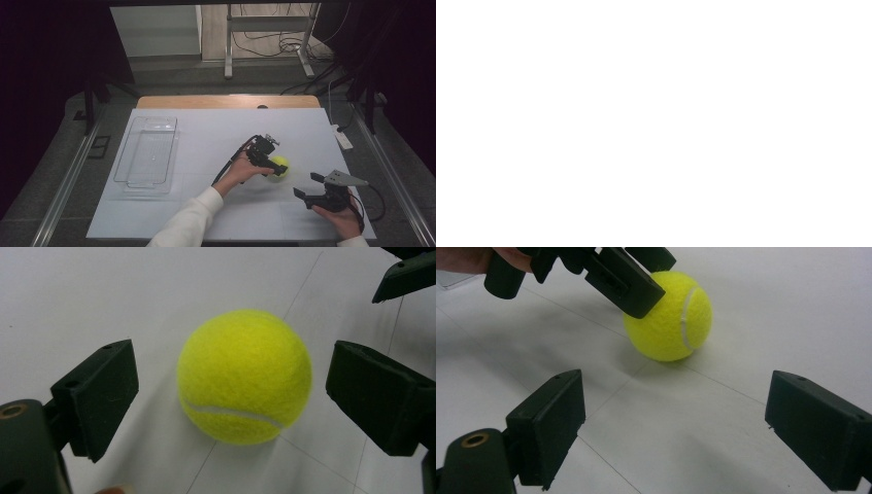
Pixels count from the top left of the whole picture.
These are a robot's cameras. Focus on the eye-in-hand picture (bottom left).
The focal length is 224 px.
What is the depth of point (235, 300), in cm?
17.6
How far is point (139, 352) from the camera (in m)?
0.142
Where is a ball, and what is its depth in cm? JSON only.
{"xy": [245, 375], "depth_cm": 8.4}
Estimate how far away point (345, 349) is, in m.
0.084
